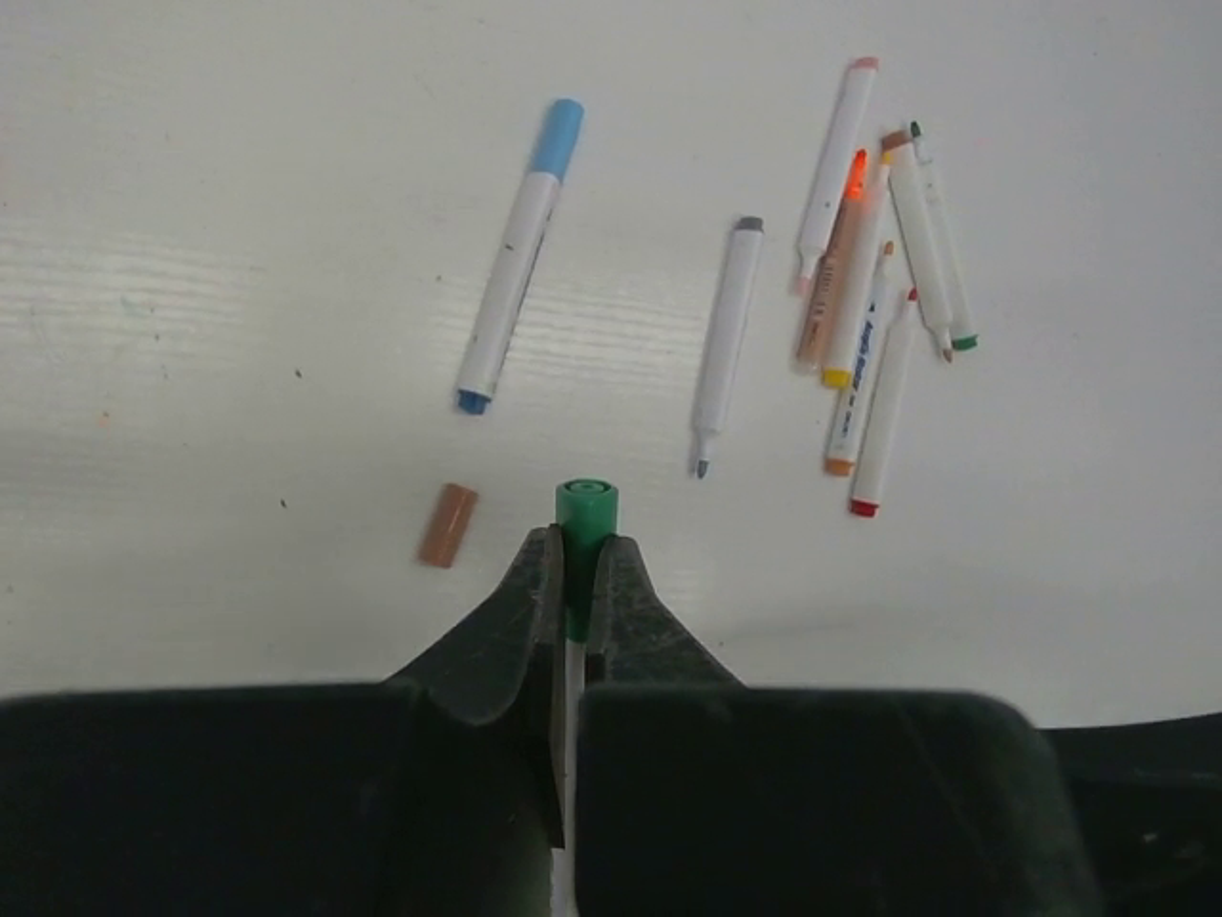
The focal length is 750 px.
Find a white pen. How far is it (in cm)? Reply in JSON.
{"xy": [732, 306], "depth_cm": 32.0}
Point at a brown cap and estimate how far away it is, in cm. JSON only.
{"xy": [455, 505], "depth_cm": 27.4}
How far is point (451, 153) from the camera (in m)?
0.269
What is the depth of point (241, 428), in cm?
24.8
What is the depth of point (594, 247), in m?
0.294
